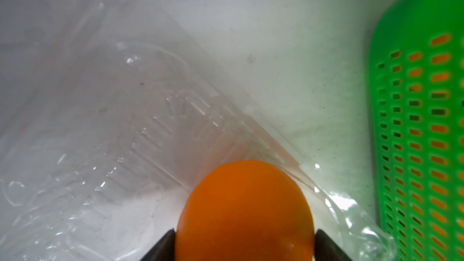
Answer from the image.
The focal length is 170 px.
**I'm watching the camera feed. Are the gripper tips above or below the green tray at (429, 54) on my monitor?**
Below

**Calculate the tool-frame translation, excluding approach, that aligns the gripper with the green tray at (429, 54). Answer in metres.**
0.084 m to the right and 0.085 m up

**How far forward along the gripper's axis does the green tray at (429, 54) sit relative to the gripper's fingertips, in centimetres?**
About 2.3 cm

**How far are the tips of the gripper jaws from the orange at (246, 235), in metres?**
About 0.020 m

